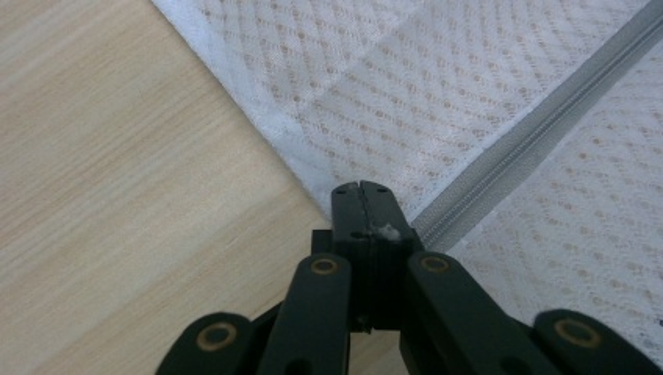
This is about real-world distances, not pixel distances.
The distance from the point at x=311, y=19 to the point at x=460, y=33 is 5.9 centimetres.
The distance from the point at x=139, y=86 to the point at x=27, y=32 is 5.0 centimetres.
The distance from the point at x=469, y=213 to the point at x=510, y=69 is 6.0 centimetres.
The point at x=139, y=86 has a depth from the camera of 12.9 centimetres.
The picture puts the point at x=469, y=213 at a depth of 12.5 centimetres.
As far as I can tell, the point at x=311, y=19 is 13.2 centimetres from the camera.
